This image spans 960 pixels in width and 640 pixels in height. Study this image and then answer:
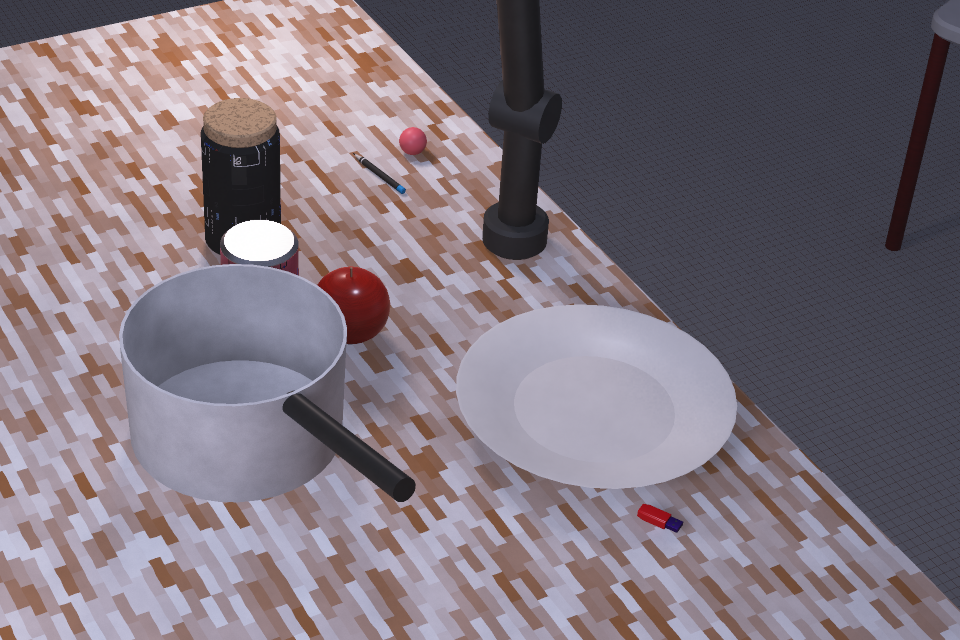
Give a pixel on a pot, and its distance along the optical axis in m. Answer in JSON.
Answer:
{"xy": [238, 360], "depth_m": 1.807}

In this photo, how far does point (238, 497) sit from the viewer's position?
1.657 m

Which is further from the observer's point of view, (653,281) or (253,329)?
(653,281)

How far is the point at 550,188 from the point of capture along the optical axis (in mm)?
3431

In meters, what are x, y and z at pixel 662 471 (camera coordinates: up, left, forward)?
(-0.136, -0.164, 1.696)

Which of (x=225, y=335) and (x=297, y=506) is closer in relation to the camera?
(x=297, y=506)

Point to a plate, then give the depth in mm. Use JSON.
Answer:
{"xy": [596, 396], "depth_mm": 1794}

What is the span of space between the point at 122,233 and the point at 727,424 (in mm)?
667

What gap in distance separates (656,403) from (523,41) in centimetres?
36.6

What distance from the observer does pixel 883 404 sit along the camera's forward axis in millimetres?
3005

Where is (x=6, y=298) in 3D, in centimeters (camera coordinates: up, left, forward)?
(2.1, 46.9, 186.8)

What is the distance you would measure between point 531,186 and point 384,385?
27.7 cm

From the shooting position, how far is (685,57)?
3827 millimetres

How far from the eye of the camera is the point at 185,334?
176.6cm

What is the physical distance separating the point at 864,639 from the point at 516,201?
1.966 feet

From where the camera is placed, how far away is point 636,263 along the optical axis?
326.5 cm

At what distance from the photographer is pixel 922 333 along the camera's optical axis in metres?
3.155

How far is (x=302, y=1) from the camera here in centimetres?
236.7
